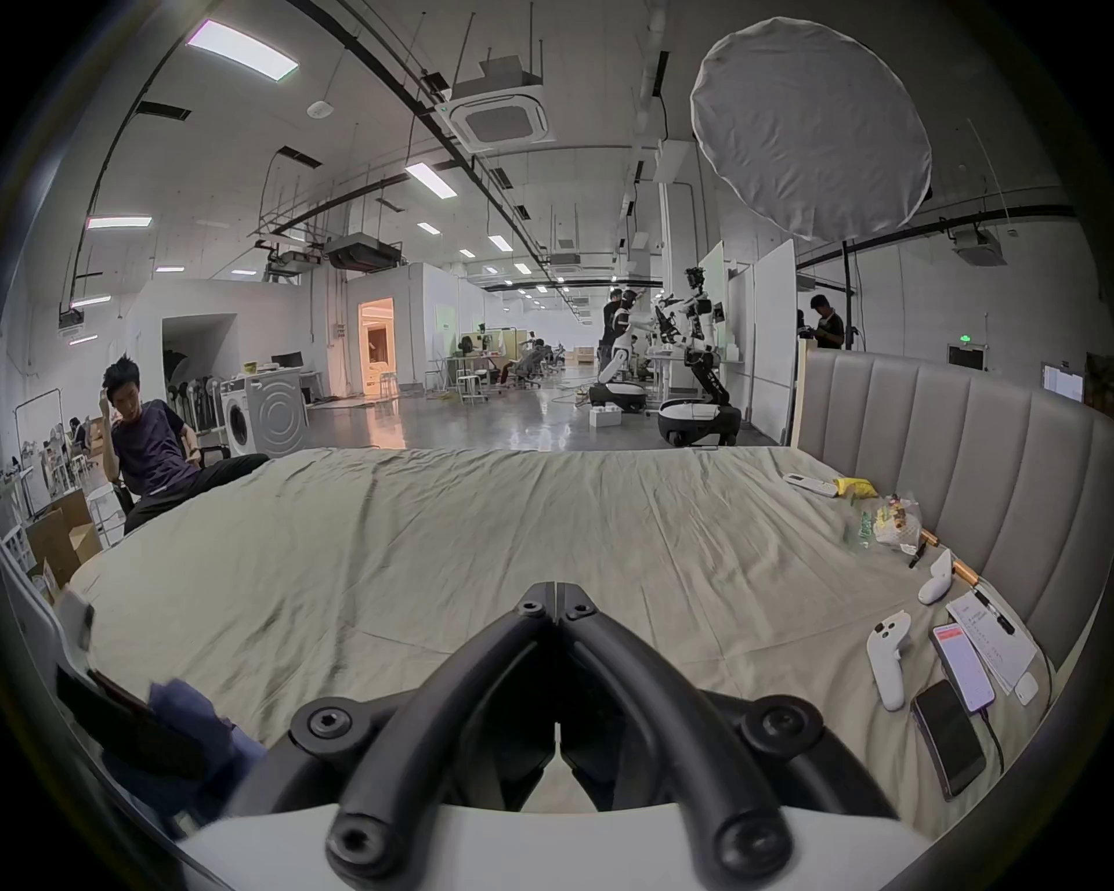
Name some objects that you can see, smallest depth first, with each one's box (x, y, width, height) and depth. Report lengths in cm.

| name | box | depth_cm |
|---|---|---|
| ceiling air conditioner | [323, 233, 80, 40] | 521.9 |
| ceiling air conditioner | [548, 252, 35, 25] | 701.0 |

